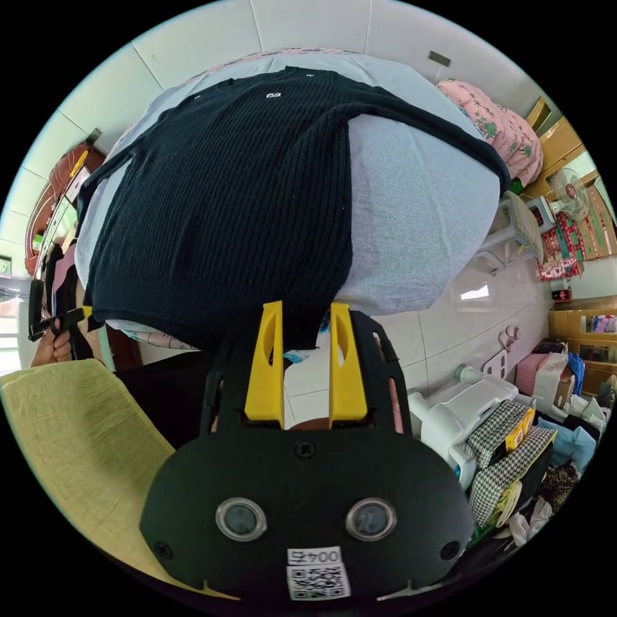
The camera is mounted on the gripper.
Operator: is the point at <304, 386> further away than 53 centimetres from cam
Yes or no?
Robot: yes
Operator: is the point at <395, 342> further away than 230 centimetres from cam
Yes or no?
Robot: no
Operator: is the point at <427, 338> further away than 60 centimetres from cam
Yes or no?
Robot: yes
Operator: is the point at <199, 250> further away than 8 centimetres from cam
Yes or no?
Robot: yes
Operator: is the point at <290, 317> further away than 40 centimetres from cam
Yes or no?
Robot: no
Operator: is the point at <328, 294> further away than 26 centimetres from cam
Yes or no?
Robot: no
